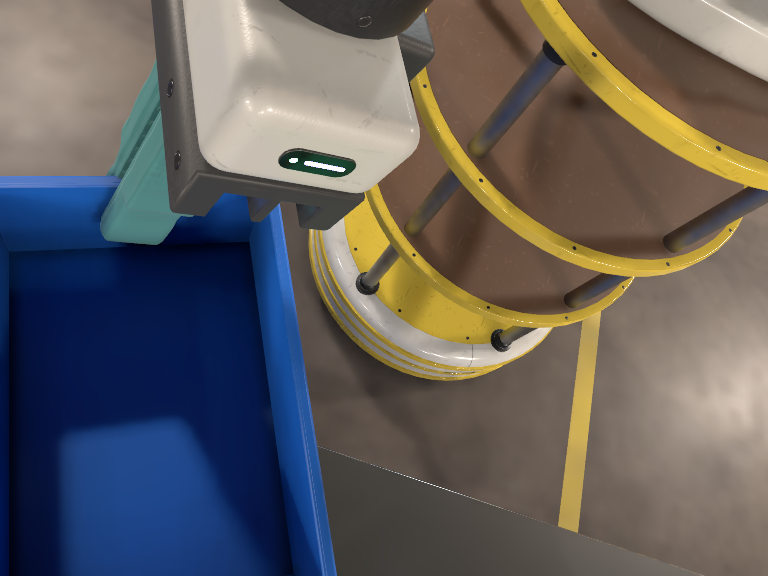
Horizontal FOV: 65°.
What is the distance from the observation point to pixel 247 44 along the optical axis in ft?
0.391

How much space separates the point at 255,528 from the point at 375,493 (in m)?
0.197

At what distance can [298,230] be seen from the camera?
54.97 inches

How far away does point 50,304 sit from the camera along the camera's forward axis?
0.856 ft

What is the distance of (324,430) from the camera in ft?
4.096

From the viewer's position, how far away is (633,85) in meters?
0.553

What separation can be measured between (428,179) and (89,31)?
95.7 centimetres

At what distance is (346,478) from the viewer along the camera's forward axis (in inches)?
17.20

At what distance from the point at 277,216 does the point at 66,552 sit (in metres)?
0.154

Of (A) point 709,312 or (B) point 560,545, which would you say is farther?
(A) point 709,312

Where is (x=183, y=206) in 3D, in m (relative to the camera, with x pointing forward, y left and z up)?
(0.145, 0.049, 0.020)

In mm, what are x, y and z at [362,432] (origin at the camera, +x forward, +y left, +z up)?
(1273, 46, -306)

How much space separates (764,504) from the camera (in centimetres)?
154.5

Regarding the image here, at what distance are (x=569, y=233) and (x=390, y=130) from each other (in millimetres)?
670

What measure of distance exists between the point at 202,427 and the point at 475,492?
1146 millimetres

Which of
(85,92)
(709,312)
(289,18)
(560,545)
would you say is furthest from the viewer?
(709,312)

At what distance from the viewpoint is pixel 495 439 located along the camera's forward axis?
4.484 ft

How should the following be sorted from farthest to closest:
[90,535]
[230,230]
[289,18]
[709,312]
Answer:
[709,312] → [230,230] → [90,535] → [289,18]

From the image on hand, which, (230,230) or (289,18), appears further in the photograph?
(230,230)

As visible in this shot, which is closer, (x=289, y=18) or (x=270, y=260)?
(x=289, y=18)

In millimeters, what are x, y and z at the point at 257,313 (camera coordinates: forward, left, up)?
(289, 61, -12)

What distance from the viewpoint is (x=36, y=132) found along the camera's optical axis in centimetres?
127.9

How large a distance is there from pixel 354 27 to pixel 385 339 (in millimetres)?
1060
